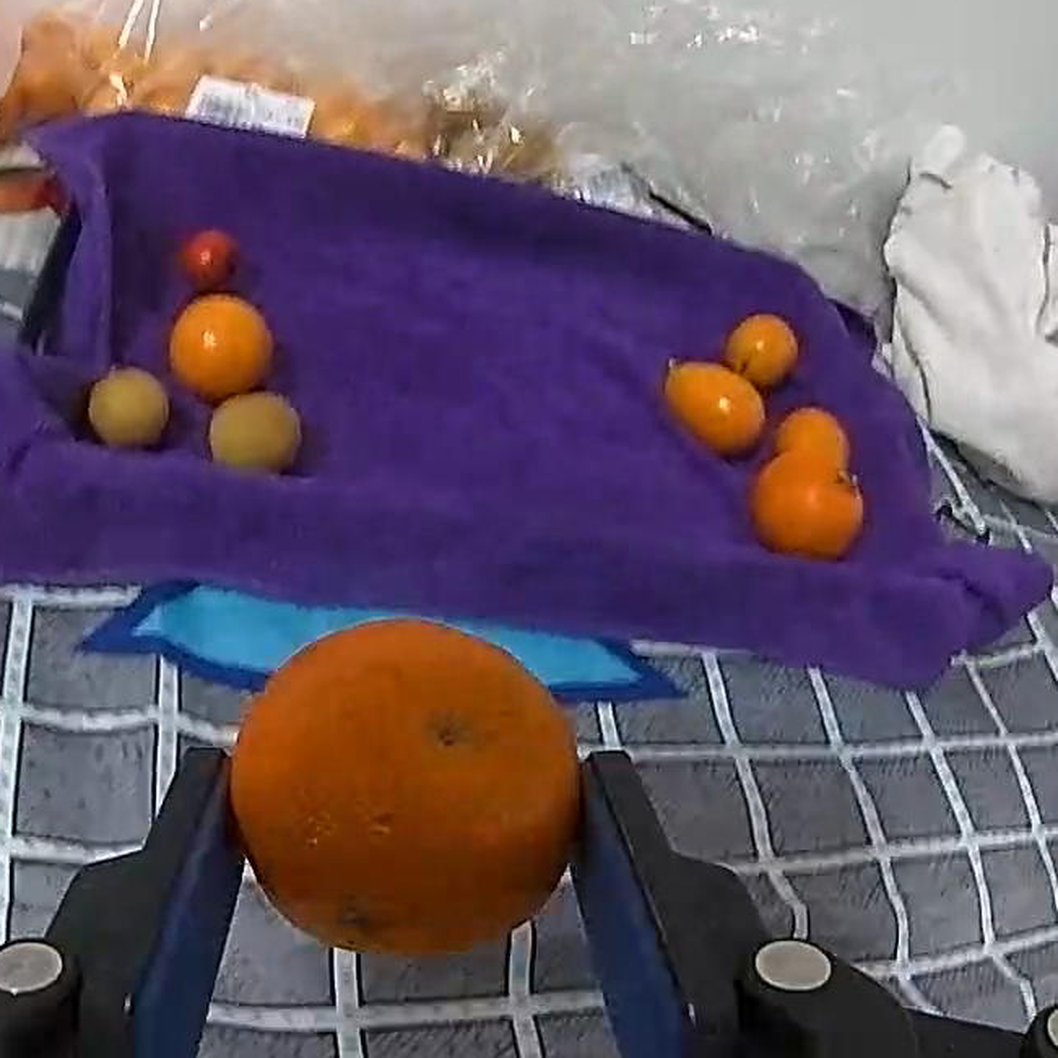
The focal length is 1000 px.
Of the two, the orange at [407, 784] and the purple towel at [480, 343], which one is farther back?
The purple towel.
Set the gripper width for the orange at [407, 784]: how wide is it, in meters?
About 0.04 m.
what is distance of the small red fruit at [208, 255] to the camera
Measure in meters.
About 0.35 m.
